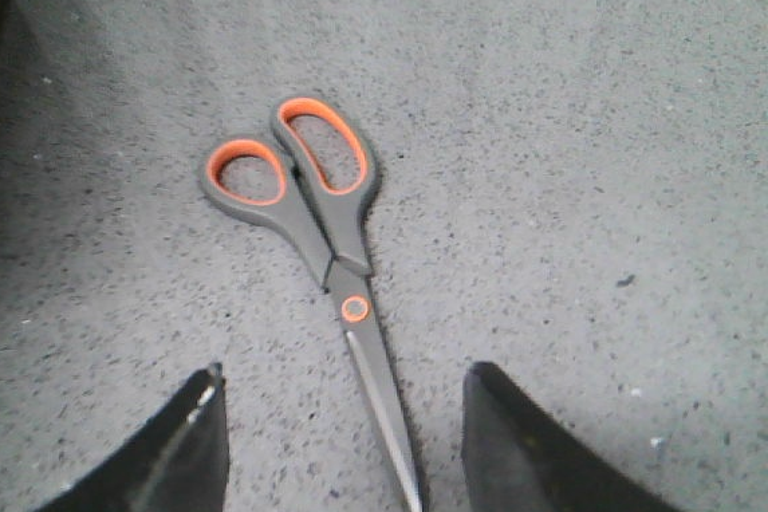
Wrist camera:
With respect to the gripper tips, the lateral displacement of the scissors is 0.4 inches to the left.
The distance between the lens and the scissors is 11.5 inches.
